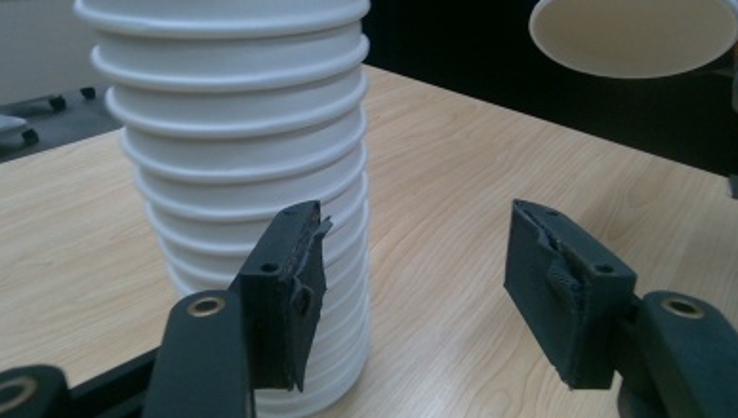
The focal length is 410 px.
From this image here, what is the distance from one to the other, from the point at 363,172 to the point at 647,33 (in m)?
0.161

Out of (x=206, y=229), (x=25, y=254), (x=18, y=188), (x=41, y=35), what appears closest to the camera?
(x=206, y=229)

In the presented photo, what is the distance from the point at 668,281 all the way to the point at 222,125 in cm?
30.8

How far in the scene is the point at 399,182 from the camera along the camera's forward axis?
0.379m

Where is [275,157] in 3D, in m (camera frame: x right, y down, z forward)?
(-0.028, -0.016, 0.125)

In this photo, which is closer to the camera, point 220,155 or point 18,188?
point 220,155

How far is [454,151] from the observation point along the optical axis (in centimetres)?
42.7

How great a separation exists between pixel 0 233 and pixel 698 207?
56.9cm

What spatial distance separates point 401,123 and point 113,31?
39.0cm

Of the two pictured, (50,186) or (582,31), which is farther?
(50,186)

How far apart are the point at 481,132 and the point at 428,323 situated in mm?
279

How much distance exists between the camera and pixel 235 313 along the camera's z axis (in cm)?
6.7

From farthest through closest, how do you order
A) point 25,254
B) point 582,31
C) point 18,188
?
1. point 18,188
2. point 25,254
3. point 582,31

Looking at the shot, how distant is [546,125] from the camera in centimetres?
48.1

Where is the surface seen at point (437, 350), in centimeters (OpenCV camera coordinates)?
(3.9, 8.1, 23.6)

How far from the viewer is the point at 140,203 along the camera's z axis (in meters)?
0.346

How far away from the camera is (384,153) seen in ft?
1.378

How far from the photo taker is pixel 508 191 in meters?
0.368

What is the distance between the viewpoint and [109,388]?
0.063 m

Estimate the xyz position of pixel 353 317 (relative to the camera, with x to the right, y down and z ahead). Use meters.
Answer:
(-0.007, 0.050, 0.190)

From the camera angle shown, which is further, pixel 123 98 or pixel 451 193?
pixel 451 193

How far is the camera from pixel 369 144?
0.437m

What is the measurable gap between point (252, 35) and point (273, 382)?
0.272ft
